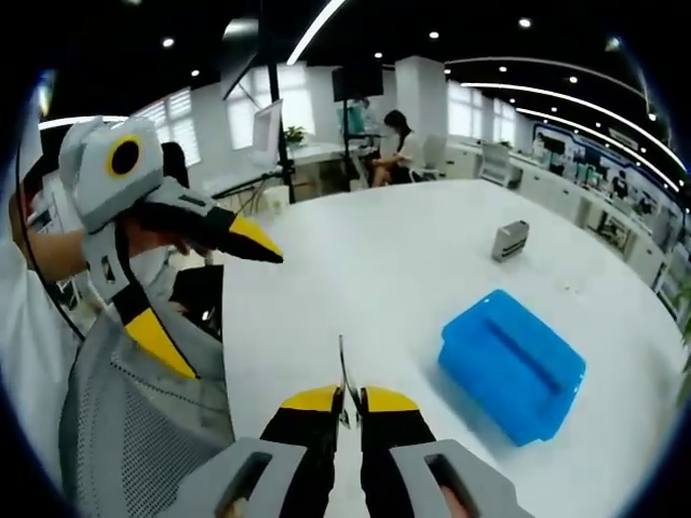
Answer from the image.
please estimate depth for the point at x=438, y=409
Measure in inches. The depth of the point at x=438, y=409 is 7.6 in.
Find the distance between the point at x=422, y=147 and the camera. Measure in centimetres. The point at x=422, y=147 sits 203.9 cm from the camera.
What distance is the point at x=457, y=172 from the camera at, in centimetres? The point at x=457, y=172 lies at roughly 279.2 cm from the camera.
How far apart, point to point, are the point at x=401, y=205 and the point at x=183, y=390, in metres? The point at x=183, y=390 lies at a distance from the point at x=401, y=205 of about 0.656 m.
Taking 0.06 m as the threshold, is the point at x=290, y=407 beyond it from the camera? yes
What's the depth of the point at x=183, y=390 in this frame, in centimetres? From the viewpoint of this photo, the point at x=183, y=390 is 18.3 cm away.
